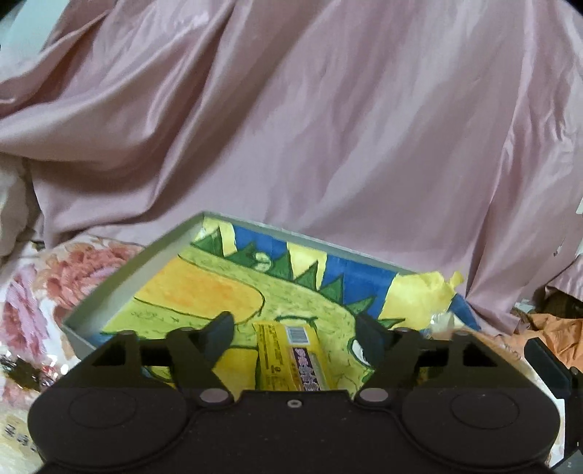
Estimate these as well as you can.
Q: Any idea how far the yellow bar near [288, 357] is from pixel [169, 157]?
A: Looks like 30.0 cm.
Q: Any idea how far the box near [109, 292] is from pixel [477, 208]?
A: Looks like 58.7 cm.
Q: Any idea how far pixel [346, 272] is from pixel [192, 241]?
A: Looks like 19.8 cm.
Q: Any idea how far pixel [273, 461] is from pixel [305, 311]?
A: Looks like 22.6 cm.
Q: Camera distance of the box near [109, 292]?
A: The box near [109, 292] sits about 18.3 cm away.
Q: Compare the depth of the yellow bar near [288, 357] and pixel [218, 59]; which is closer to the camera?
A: The yellow bar near [288, 357] is the nearer one.
